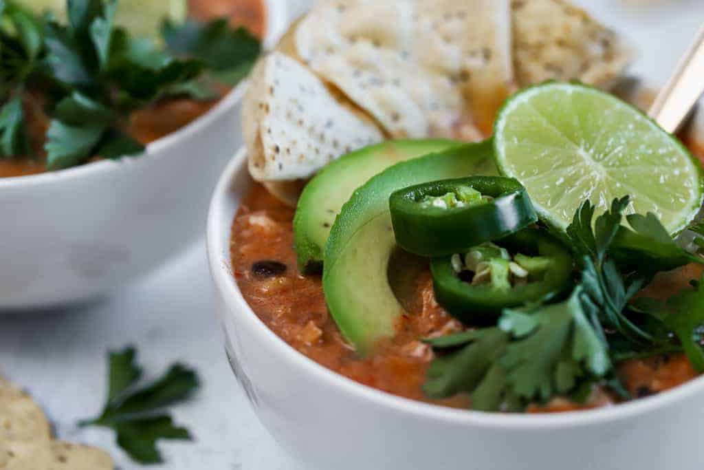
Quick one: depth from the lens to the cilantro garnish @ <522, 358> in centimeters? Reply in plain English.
Depth: 31.4 cm.
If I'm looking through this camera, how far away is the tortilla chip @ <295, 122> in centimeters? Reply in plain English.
Its depth is about 40.5 cm.
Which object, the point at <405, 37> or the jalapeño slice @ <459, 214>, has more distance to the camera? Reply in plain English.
The point at <405, 37>, I'd say.
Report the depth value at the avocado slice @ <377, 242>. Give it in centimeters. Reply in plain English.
35.7 cm.
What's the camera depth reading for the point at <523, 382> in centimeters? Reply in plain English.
Its depth is about 31.3 cm.
